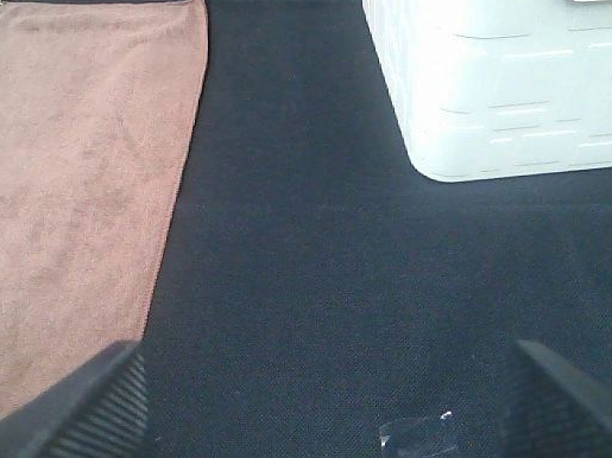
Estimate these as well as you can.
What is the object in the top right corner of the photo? It is a white plastic bin.
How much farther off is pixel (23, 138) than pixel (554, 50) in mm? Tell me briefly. 150 millimeters, approximately.
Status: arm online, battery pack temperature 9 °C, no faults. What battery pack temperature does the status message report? The battery pack temperature is 9 °C.
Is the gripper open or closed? It is open.
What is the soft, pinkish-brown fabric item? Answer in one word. Towel
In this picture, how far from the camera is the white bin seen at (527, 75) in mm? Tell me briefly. Approximately 380 millimeters.
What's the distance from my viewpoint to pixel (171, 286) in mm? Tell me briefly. Estimated at 415 millimeters.
